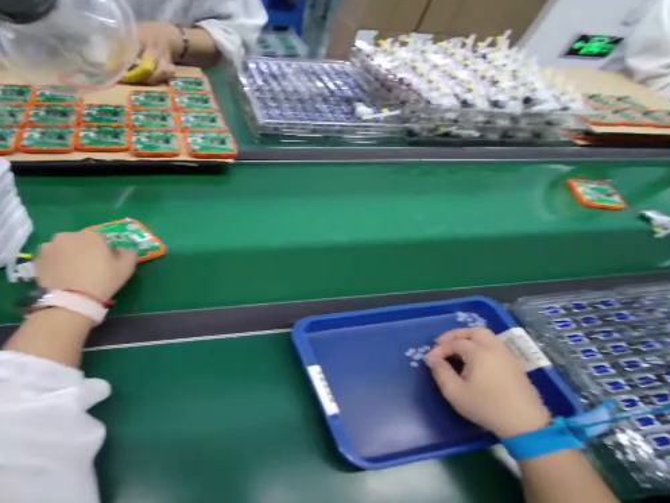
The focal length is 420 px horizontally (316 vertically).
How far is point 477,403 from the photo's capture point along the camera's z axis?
0.319m

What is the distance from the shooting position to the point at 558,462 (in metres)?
0.280

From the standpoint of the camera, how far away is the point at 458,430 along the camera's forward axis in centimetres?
33.6

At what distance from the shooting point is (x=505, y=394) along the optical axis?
0.318 m

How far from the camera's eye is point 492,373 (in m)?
0.331

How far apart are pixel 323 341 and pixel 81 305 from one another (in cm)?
20.1

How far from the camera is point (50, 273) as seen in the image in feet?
1.023

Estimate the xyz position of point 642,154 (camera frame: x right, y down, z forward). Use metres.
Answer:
(0.576, -0.232, 0.979)

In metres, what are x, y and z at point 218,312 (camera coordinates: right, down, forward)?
(-0.109, 0.074, 0.377)

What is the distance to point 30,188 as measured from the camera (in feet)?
2.186

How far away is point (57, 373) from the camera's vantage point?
0.241 metres

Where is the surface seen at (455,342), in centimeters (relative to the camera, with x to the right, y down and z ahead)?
(10.5, 10.7, 38.3)

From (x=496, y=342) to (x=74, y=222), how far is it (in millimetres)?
720

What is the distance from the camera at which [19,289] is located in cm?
36.1
